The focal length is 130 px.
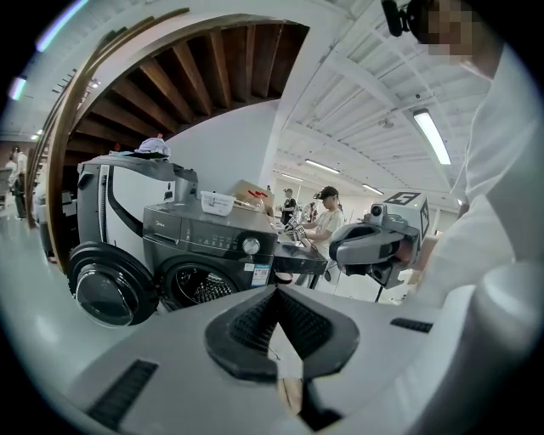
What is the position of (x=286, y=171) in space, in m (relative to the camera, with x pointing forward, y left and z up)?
(4.833, -0.473, 1.963)

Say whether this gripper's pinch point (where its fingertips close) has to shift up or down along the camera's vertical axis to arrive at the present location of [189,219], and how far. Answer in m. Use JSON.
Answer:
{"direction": "up", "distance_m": 0.058}

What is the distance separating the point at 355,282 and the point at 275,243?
2653 mm

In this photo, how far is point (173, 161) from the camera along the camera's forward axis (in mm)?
1479

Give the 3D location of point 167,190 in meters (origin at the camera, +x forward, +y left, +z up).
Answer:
(0.734, 0.742, 0.212)

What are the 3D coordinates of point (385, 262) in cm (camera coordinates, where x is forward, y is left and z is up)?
(16.3, -18.0, -6.8)

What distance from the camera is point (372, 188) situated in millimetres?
4064

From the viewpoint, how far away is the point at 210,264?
0.485 m

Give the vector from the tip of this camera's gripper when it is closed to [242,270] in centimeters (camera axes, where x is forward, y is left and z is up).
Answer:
(39.7, 13.9, -15.5)

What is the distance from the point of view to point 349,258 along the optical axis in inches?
5.62

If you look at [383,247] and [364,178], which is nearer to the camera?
[383,247]

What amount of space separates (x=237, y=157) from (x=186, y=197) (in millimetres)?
912

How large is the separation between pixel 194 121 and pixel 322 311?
226.3 cm

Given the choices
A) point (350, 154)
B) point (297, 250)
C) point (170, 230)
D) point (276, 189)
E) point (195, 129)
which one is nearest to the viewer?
point (170, 230)

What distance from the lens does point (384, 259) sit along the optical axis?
0.136m

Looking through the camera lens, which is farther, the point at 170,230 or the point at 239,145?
the point at 239,145

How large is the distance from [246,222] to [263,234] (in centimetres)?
13.2

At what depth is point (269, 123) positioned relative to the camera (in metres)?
1.670

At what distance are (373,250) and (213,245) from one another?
0.488 metres

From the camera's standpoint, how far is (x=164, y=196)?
691 mm

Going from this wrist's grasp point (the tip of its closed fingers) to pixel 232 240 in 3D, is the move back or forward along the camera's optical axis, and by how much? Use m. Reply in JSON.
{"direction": "forward", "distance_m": 0.364}

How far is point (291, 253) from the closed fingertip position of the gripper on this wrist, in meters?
1.022

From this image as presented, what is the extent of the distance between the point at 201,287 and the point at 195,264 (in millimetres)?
487

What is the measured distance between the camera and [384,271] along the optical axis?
0.158m

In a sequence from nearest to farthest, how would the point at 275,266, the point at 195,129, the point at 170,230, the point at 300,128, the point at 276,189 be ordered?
the point at 170,230 → the point at 275,266 → the point at 195,129 → the point at 300,128 → the point at 276,189

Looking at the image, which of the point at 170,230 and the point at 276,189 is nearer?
the point at 170,230

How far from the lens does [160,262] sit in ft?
1.442
